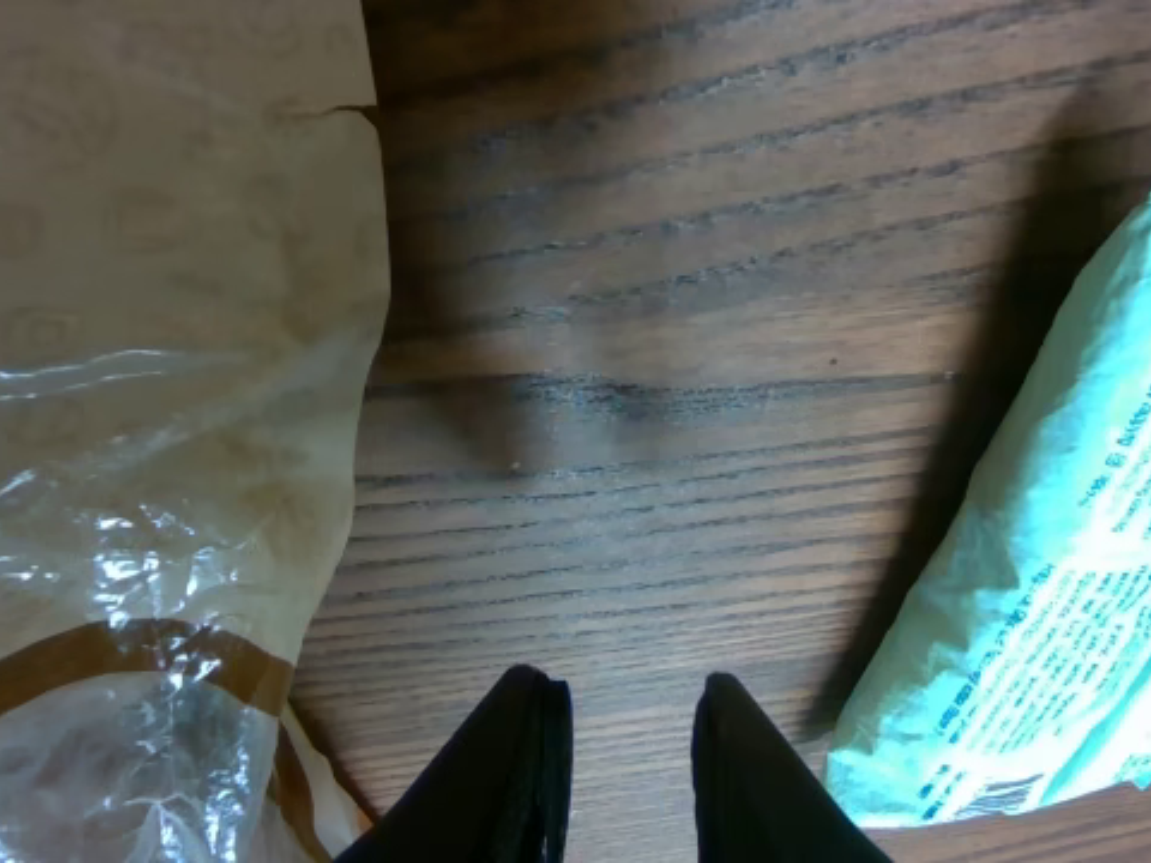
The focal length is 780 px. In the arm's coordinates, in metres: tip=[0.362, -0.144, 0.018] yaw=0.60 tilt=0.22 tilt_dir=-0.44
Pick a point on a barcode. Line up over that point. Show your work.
Barcode: pixel (1001, 799)
Going straight down, the gripper lands at: (596, 564)
Error right in the image ≈ 0.067 m
Error up in the image ≈ -0.045 m
Image right, in the arm's axes = (cos(yaw), sin(yaw)) = (cos(0.60), sin(0.60)) = (0.825, 0.565)
Image up, in the arm's axes = (-sin(yaw), cos(yaw)) = (-0.565, 0.825)
Move = error right × image right + error up × image up = 0.067 × (0.825, 0.565) + (-0.045) × (-0.565, 0.825) = (0.081, 0.001) m
New position = tip + move = (0.362, -0.144) + (0.081, 0.001) = (0.443, -0.143) m
Length of the move = √(0.081² + 0.001²) = 0.081 m
Lined up before moving (within 0.02 m)? 0.081 ≥ 0.02, so no
